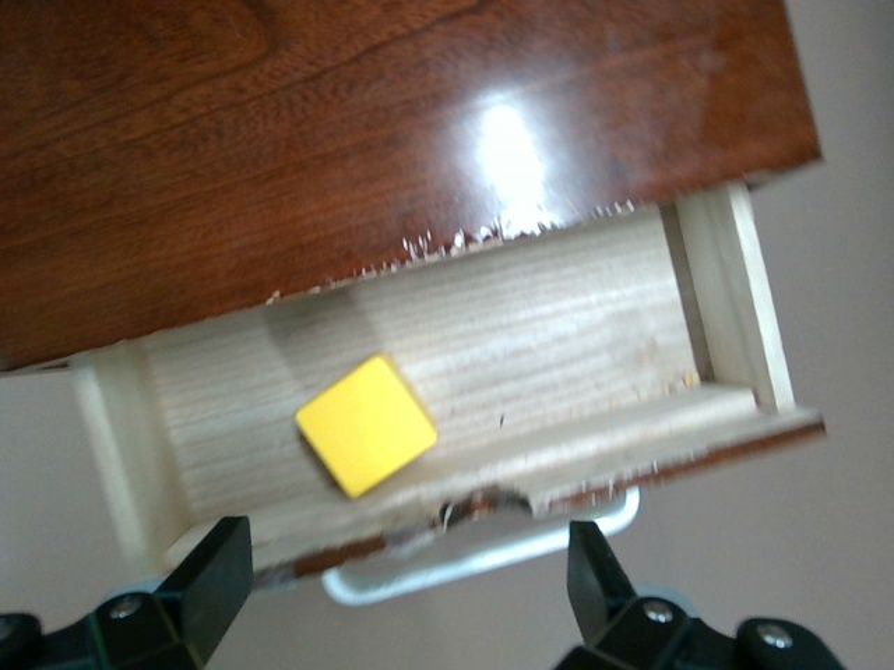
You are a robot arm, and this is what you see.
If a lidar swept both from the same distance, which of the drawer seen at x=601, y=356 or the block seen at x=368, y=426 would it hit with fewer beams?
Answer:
the block
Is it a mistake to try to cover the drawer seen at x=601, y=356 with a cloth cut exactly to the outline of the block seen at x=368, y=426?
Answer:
yes
